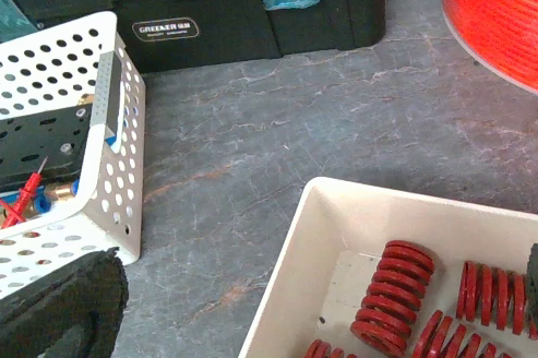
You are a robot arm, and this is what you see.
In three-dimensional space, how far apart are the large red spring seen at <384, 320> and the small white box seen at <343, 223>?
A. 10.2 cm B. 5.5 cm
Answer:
B
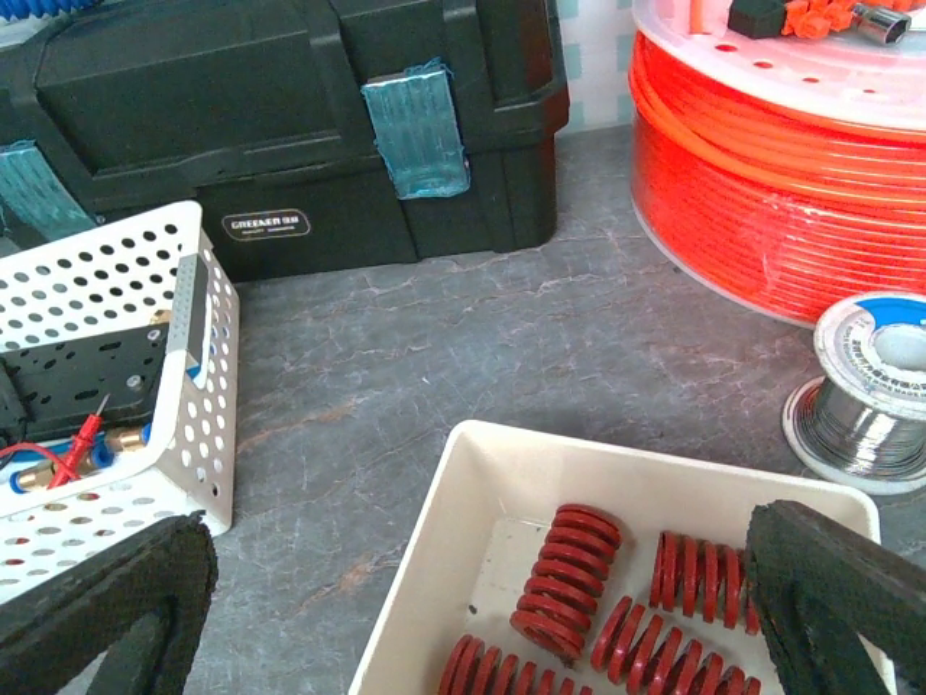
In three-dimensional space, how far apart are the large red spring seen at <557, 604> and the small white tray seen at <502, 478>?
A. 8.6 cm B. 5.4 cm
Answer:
B
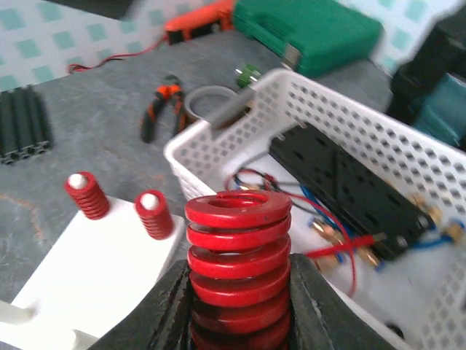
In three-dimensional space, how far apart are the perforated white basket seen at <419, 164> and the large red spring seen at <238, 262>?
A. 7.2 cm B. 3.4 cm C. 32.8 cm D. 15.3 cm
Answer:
C
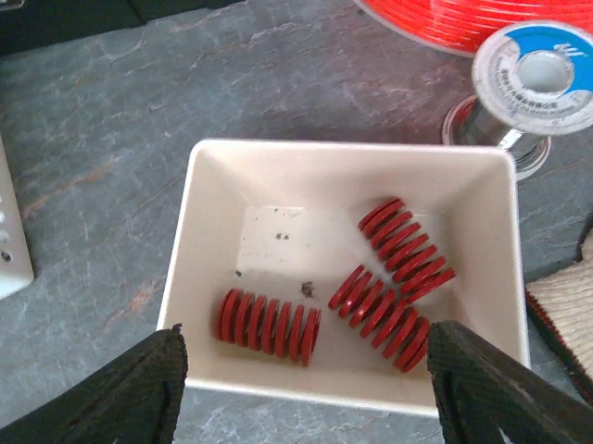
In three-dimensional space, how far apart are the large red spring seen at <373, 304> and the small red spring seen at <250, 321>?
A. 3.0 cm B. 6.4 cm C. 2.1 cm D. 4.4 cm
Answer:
B
